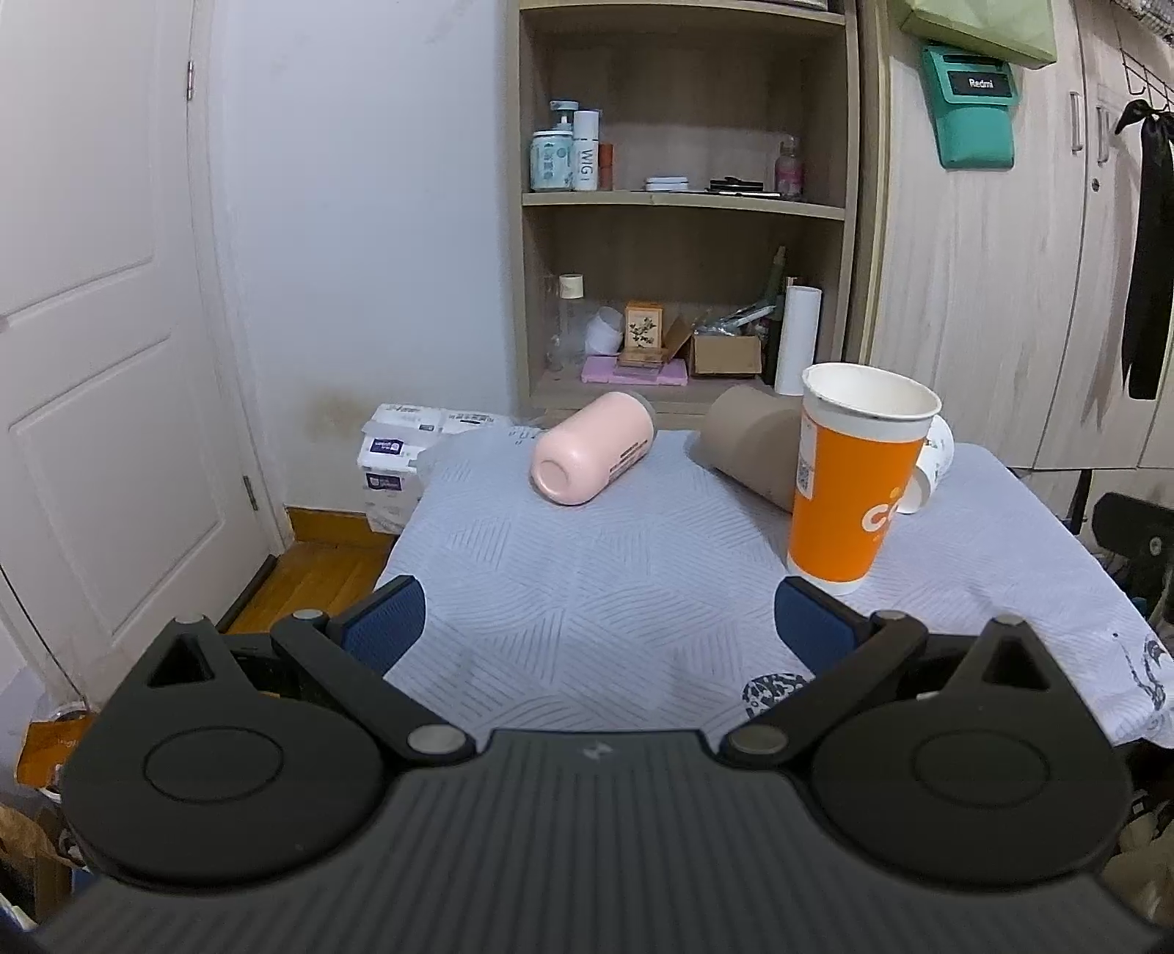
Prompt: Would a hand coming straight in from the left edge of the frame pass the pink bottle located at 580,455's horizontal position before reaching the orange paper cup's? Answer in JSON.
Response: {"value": "yes"}

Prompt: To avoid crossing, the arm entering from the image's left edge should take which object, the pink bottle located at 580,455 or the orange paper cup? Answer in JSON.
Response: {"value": "the pink bottle"}

